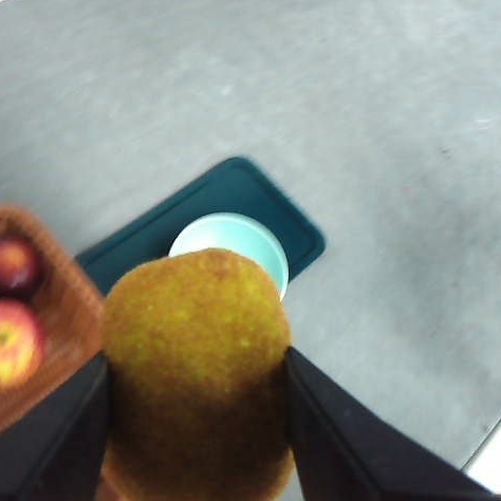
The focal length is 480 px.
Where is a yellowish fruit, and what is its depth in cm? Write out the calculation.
Location: (197, 365)
Edge pixels: (112, 377), (283, 374)
Apparent span = √((283 − 112)² + (377 − 374)²) = 171 px
Real span ≈ 4.0 cm
Depth = focal length × real span ÷ apparent span = 480 × 4.0 ÷ 171 = 11.2 cm
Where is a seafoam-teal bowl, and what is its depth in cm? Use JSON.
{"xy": [239, 238], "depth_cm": 51.6}
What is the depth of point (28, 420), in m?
0.09
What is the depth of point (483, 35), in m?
0.77
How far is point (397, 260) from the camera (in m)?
0.58
